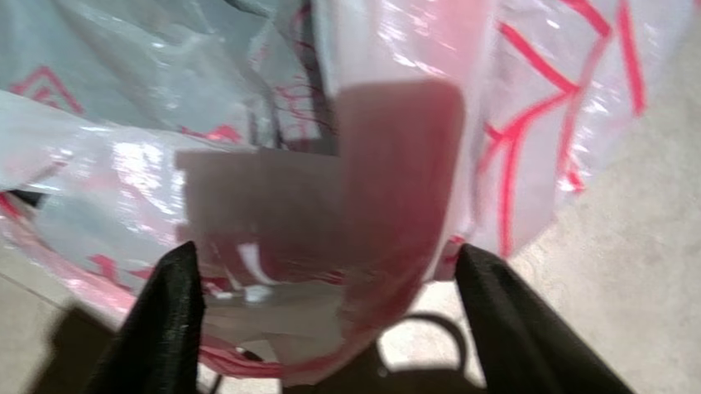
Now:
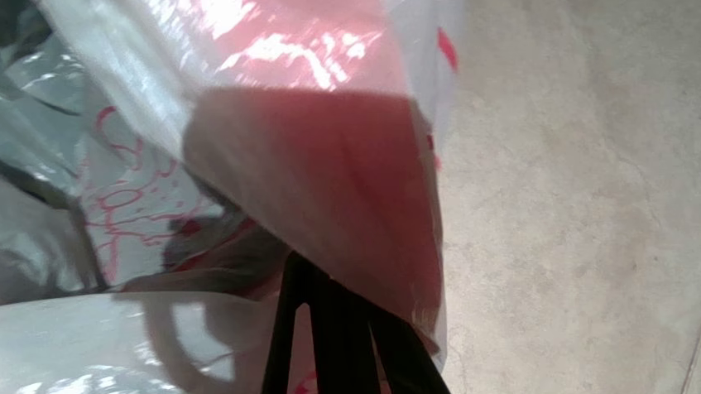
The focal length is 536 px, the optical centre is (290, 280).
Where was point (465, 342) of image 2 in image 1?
[561, 297]
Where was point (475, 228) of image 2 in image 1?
[595, 191]
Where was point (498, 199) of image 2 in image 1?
[625, 166]
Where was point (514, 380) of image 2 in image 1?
[601, 341]
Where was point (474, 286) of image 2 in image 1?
[582, 246]
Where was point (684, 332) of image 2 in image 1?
out of view
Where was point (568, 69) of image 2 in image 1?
out of view
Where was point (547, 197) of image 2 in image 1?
[675, 171]
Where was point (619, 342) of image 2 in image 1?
out of view
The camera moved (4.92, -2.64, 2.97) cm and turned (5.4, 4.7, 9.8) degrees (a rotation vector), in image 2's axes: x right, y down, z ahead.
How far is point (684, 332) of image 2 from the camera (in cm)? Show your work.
In image 1: out of view, so can't triangulate
Depth by eye ≈ 39.8 cm
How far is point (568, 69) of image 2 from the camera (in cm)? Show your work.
In image 1: out of view, so can't triangulate
Depth by eye ≈ 40.1 cm
